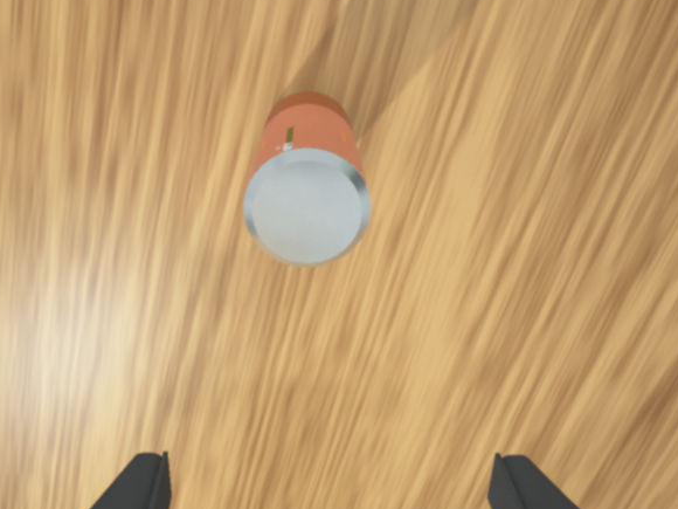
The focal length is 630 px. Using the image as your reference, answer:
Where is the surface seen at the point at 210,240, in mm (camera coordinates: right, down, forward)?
(-83, -9, 407)

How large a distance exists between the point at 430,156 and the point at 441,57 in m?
0.06

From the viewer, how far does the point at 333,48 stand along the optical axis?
14.20 inches

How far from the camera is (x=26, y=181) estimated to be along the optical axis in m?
0.39

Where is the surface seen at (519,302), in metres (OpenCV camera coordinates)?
(0.120, 0.032, 0.435)

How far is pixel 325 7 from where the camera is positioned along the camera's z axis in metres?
0.35

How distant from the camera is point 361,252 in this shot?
16.33 inches

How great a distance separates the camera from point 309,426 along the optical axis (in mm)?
472

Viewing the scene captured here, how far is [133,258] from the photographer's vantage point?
0.41 meters

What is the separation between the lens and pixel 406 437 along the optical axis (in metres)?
0.48

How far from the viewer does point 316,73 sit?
0.37m

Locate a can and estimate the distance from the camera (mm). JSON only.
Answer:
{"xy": [306, 184], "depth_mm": 254}
